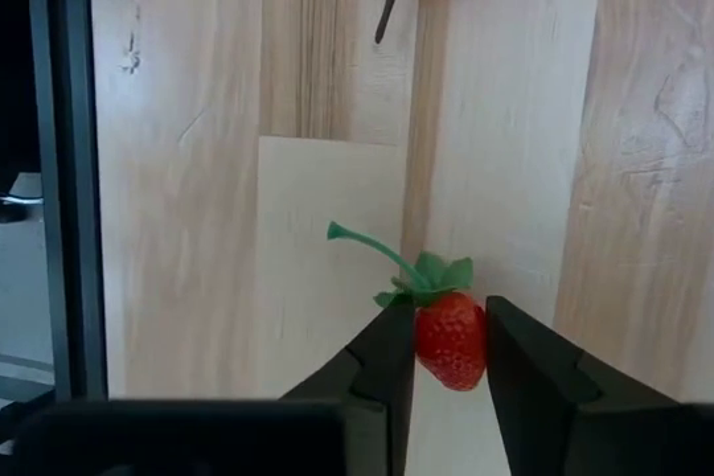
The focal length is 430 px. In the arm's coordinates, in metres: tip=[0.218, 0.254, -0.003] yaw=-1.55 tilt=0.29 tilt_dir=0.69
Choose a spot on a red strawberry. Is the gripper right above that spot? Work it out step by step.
Red strawberry: pixel (450, 339)
Where the gripper would land: (451, 313)
Error right in the image ≈ 0.001 m
Error up in the image ≈ -0.003 m
Image right, in the arm's axes = (cos(yaw), sin(yaw)) = (cos(-1.55), sin(-1.55)) = (0.021, -1.000)
Image up, in the arm's axes = (-sin(yaw), cos(yaw)) = (1.000, 0.021)
Move = error right × image right + error up × image up = 0.001 × (0.021, -1.000) + (-0.003) × (1.000, 0.021) = (-0.003, -0.001) m
Goal = tip + move = (0.218, 0.254) + (-0.003, -0.001) = (0.215, 0.253) m
Length of the move = √((-0.003)² + (-0.001)²) = 0.003 m
Lined up (within 0.02 m)? 0.003 < 0.02, so yes
